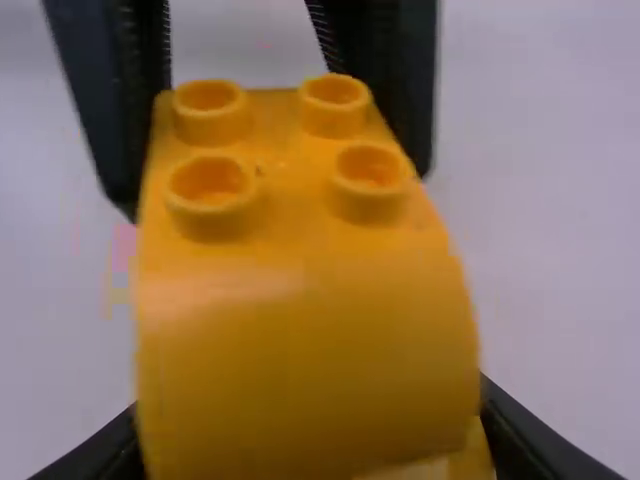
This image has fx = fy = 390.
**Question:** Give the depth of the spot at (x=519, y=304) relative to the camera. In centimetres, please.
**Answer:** about 12.0 centimetres

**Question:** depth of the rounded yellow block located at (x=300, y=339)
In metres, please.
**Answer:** about 0.036 metres

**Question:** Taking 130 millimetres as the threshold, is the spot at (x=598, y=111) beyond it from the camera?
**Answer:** yes

